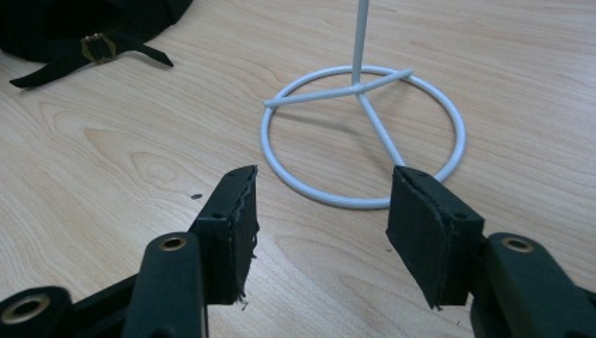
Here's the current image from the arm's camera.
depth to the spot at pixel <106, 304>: 6.1 cm
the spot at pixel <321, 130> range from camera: 21.4 cm
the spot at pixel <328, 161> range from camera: 19.6 cm
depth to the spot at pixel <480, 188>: 17.4 cm
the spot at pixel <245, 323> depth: 13.9 cm
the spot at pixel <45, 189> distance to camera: 20.1 cm
